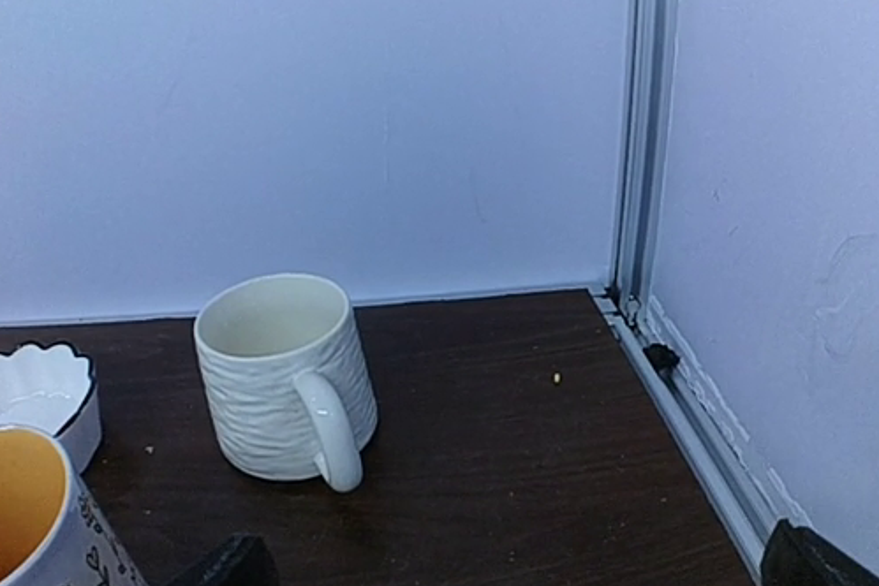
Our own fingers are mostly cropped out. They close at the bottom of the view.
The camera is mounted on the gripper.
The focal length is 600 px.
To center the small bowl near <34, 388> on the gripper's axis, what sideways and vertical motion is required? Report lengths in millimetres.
345mm to the left / 132mm down.
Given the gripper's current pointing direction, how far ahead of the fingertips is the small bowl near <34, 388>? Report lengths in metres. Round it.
0.20m.
